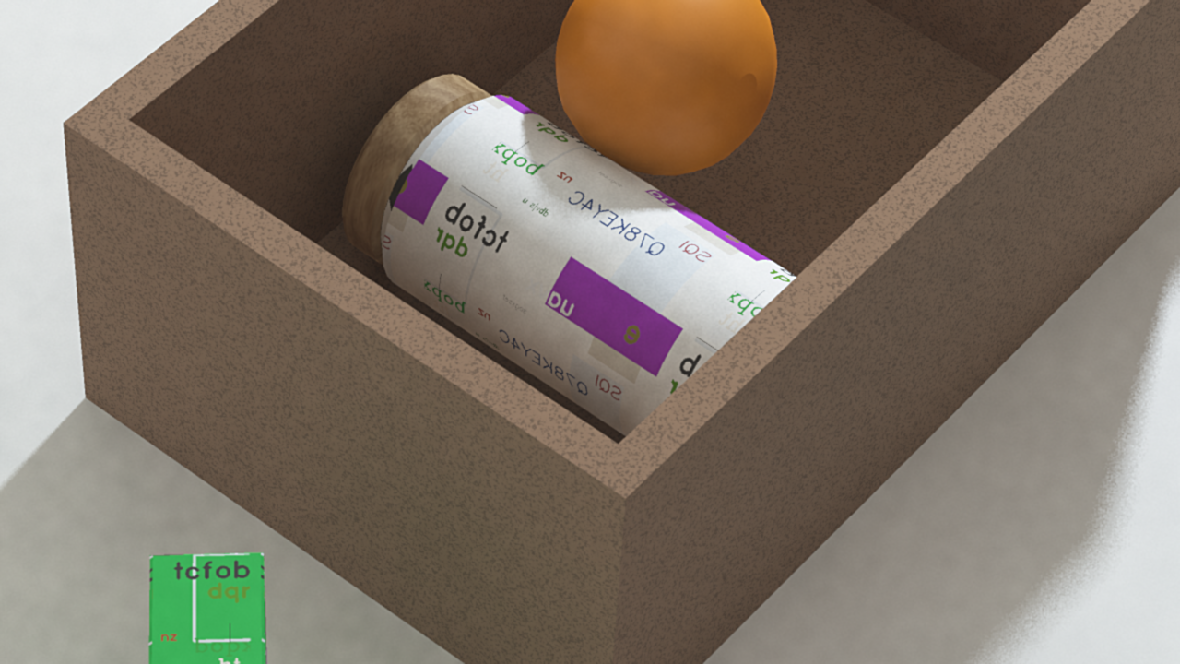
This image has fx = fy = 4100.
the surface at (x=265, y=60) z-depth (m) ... 1.178
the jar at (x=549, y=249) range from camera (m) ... 1.185
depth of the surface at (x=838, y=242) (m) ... 1.116
